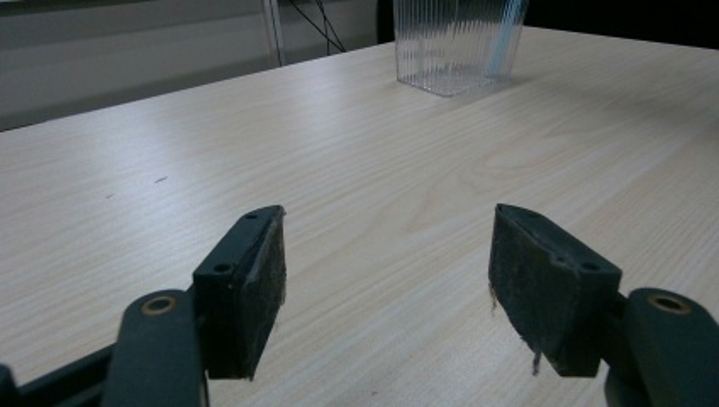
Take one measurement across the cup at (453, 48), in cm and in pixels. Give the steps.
Actual span ≈ 11.9 cm
Endpoints: (395, 48), (516, 48)
Span in pixels = 516 - 395 = 121 px
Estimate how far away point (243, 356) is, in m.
0.07
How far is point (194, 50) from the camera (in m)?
1.29
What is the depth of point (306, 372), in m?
0.14
